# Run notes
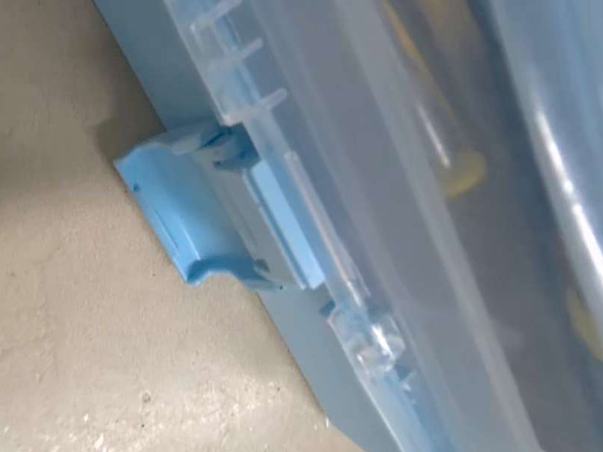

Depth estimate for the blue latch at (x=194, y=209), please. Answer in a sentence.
The blue latch at (x=194, y=209) appears at a camera distance of 153 millimeters.
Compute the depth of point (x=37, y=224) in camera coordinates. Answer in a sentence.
Point (x=37, y=224) appears at a camera distance of 148 millimeters.
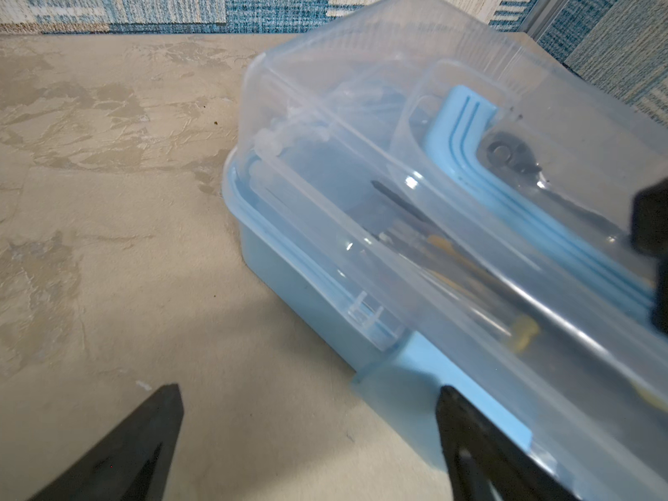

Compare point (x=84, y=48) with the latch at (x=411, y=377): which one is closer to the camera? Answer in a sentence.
Point (x=84, y=48) and the latch at (x=411, y=377) differ in depth, and the closer of them is the latch at (x=411, y=377).
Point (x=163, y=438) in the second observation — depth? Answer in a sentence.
In camera coordinates, point (x=163, y=438) in the second observation has a depth of 81 millimeters.
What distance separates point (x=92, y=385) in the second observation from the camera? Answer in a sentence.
Point (x=92, y=385) in the second observation appears at a camera distance of 140 millimeters.
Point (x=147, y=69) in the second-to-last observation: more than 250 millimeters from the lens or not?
No
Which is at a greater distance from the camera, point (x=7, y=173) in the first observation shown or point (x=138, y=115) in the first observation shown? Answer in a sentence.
Comparing point (x=7, y=173) in the first observation shown with point (x=138, y=115) in the first observation shown, the object at greater depth is point (x=138, y=115) in the first observation shown.
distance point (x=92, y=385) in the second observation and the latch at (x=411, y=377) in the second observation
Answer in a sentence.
The direct distance between point (x=92, y=385) in the second observation and the latch at (x=411, y=377) in the second observation works out to 162 millimeters.
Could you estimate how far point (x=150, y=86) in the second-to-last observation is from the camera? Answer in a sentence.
The camera is separated from point (x=150, y=86) in the second-to-last observation by 158 millimeters.
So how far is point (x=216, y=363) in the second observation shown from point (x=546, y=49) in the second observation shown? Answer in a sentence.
The Euclidean distance from point (x=216, y=363) in the second observation shown to point (x=546, y=49) in the second observation shown measures 748 millimeters.
